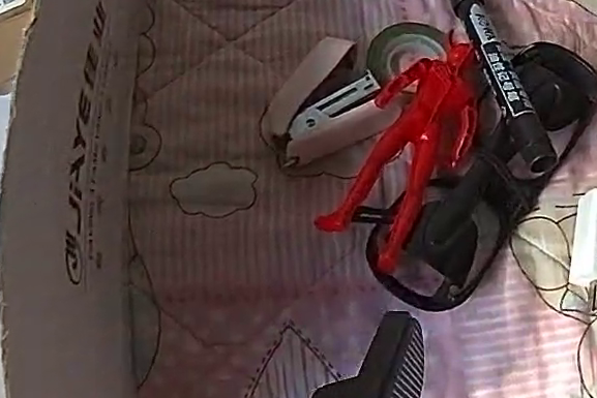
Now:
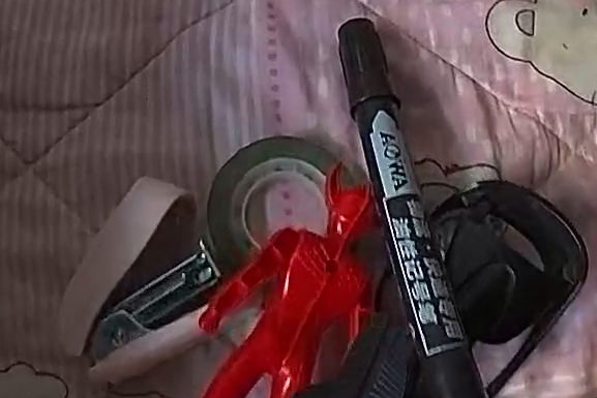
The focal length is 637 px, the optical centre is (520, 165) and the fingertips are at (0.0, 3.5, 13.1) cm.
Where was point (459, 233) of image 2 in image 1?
[524, 71]
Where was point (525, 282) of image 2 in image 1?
[567, 95]
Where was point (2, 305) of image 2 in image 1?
[208, 124]
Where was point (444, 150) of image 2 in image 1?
[509, 37]
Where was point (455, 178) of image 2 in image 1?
[518, 49]
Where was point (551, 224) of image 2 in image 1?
[580, 71]
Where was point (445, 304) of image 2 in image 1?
[523, 93]
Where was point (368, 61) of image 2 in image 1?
out of view
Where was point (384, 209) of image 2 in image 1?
[481, 50]
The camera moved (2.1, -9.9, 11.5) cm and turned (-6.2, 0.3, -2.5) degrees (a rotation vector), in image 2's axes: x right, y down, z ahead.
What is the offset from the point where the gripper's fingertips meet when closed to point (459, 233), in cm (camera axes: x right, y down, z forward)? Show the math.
Match in image 1: (524, 71)
Lens distortion: small
Without the rotation = (524, 71) rotated by (6.2, -0.3, 2.5) degrees = (526, -1)
Parallax in y = -1 - 233 = -234 px
Pixels from centre = -1 - 165 = -166 px
Depth = (focal length · move down - pixels from centre · move ahead) / parallax = (637 · (-9.9) - (-166) · 11.5) / (-234) = (-6306.3 - (-1909)) / (-234) = -4397.3 / (-234) = 18.8 cm
Right of the camera = (x - centre x) · depth / focal length = (459 - 520) · 18.8 / 637 = -1.8 cm
Down from the camera = (y - centre y) · depth / focal length = (233 - 165) · 18.8 / 637 = 2.0 cm
From the fingertips = (right, down, depth) - fingertips = (-1.8, 2.0, 18.8) - (0.0, 3.5, 13.1) = (-1.8, -1.5, 5.7) cm
Between the fingers? no
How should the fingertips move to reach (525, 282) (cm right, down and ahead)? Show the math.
Match in image 1: (567, 95)
Lens distortion: small
Without the rotation = (567, 95) rotated by (6.2, -0.3, 2.5) degrees = (569, 26)
Parallax in y = 26 - 282 = -256 px
Pixels from centre = 26 - 165 = -139 px
Depth = (focal length · move down - pixels from centre · move ahead) / parallax = (637 · (-9.9) - (-139) · 11.5) / (-256) = (-6306.3 - (-1598.5)) / (-256) = -4707.8 / (-256) = 18.4 cm
Right of the camera = (x - centre x) · depth / focal length = (525 - 520) · 18.4 / 637 = 0.1 cm
Down from the camera = (y - centre y) · depth / focal length = (282 - 165) · 18.4 / 637 = 3.4 cm
From the fingertips = (right, down, depth) - fingertips = (0.1, 3.4, 18.4) - (0.0, 3.5, 13.1) = (0.1, -0.1, 5.3) cm
Between the fingers? no
